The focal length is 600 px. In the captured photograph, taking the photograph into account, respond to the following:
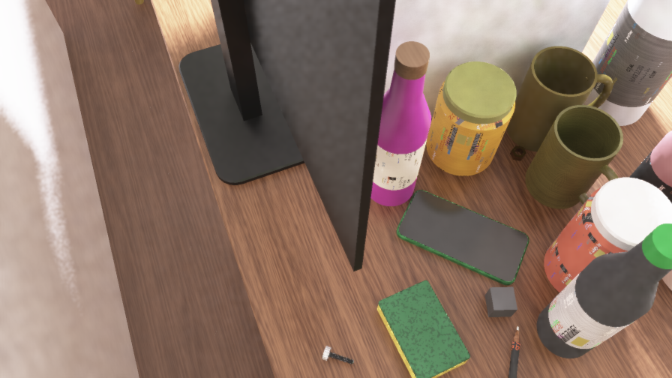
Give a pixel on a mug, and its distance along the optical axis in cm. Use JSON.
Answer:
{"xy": [548, 103], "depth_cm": 67.0}

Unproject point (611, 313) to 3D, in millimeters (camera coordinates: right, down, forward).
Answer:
(233, 105, 502)

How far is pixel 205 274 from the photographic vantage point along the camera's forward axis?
4.789ft

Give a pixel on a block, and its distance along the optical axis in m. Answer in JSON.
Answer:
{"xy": [501, 301], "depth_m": 0.627}

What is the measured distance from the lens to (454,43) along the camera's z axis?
0.655 m

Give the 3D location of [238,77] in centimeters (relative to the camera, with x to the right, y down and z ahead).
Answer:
(-11.2, -12.8, 68.4)

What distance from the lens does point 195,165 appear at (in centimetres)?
161.2

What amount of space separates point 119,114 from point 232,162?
109.8cm

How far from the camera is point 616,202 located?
546 millimetres

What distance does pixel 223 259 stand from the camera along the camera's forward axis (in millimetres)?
1478

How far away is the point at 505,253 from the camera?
67.2 centimetres

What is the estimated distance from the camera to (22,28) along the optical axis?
132.9 centimetres

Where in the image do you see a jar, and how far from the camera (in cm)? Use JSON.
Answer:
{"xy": [606, 226], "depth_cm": 53.4}

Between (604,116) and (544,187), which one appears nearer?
(604,116)

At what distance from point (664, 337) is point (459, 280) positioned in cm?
22.2

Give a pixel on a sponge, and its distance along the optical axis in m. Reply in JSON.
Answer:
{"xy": [422, 331], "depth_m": 0.611}

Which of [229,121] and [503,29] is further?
[229,121]

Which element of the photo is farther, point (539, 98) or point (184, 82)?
point (184, 82)

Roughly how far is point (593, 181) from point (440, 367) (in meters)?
0.269

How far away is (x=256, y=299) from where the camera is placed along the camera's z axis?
25.64 inches

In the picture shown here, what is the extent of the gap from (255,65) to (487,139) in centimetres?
33.0
